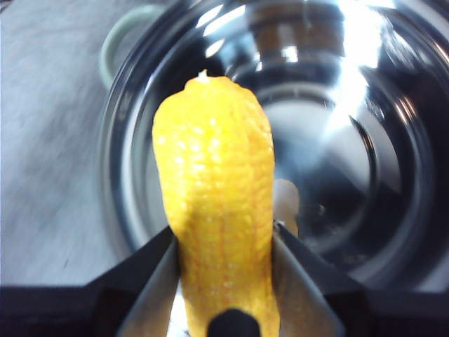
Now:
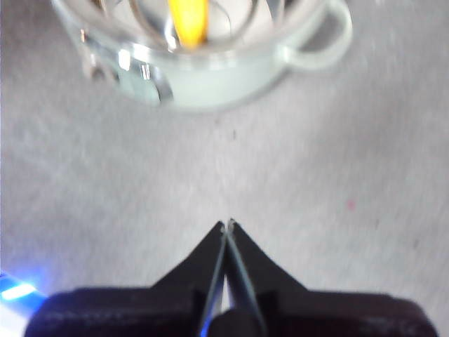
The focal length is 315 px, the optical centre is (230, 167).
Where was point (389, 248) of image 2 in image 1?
out of view
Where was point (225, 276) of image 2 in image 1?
on the gripper
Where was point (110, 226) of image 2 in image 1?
out of view
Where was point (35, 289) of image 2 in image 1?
out of view
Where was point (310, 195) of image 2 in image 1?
out of view
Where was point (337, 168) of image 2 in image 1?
out of view
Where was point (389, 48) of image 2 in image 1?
out of view
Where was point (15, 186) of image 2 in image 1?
out of view
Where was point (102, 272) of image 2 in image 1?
out of view
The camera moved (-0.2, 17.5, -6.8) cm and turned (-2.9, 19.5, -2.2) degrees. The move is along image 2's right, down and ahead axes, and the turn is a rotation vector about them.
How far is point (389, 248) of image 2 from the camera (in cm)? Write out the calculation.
In image 1: out of view, so can't triangulate
Estimated depth ~ 37.1 cm
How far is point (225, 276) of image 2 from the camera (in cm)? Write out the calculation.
In image 1: it moves with the camera, so can't triangulate
Estimated depth ~ 11.9 cm
